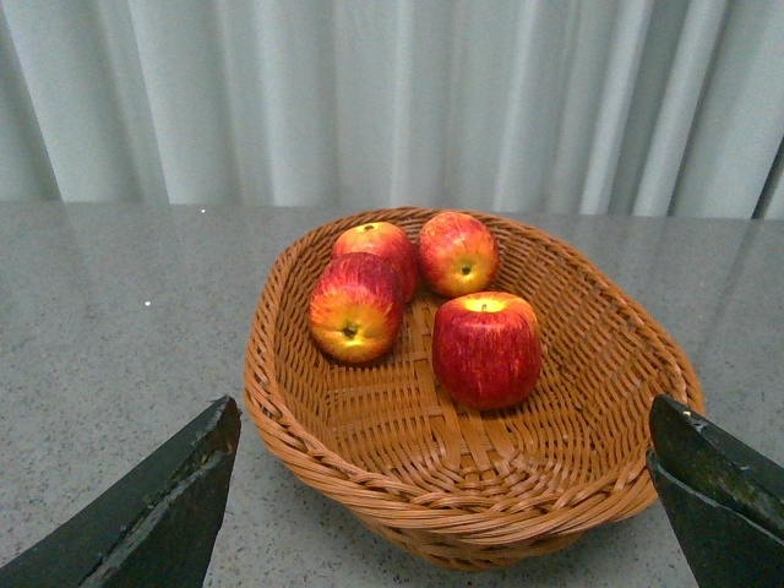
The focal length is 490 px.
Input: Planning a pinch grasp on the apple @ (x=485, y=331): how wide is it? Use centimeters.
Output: ~6.2 centimetres
